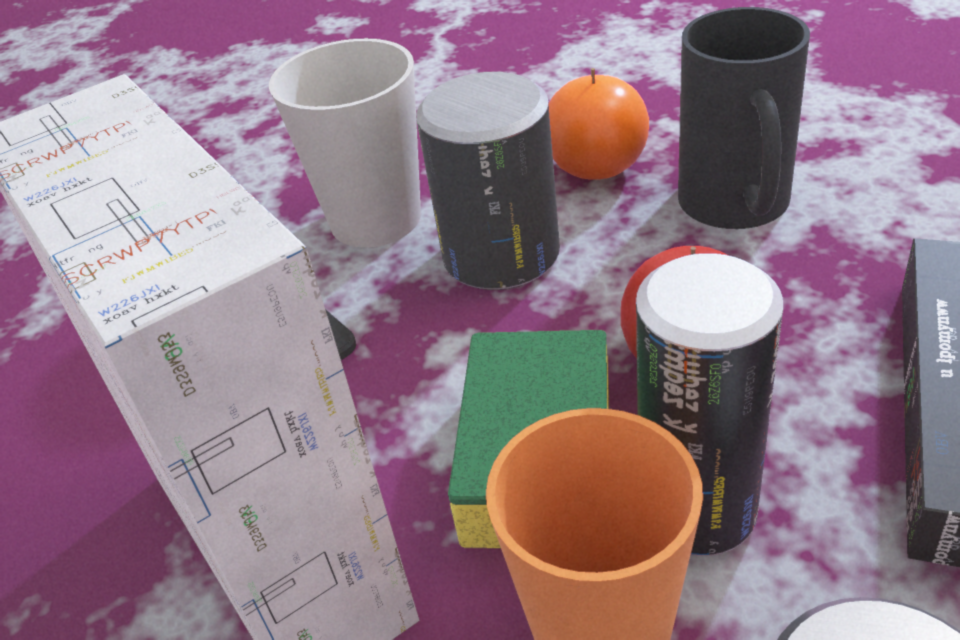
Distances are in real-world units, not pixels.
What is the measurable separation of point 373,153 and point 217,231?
0.291 metres

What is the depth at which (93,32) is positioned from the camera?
3.109 feet

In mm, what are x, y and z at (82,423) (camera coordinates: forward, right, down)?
(531, -223, 58)

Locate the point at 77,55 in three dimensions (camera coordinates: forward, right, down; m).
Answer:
(0.910, -0.386, -0.254)

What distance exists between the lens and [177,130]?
0.339 metres

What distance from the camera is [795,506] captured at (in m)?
0.434

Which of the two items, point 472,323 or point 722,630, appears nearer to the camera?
point 722,630

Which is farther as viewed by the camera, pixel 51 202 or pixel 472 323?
pixel 472 323

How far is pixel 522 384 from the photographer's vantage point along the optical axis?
458 millimetres

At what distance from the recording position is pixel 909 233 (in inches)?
22.36

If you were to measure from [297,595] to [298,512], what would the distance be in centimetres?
4.2

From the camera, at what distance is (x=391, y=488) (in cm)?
47.0

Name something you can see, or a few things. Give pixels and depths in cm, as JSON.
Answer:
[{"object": "can", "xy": [712, 380], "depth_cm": 34.3}, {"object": "mug", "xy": [737, 113], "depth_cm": 53.8}]

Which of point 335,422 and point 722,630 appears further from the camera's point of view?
point 722,630

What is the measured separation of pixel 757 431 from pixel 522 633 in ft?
0.431

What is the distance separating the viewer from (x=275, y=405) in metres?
0.301

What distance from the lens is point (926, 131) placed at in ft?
2.117

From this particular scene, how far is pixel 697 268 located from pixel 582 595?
0.131m
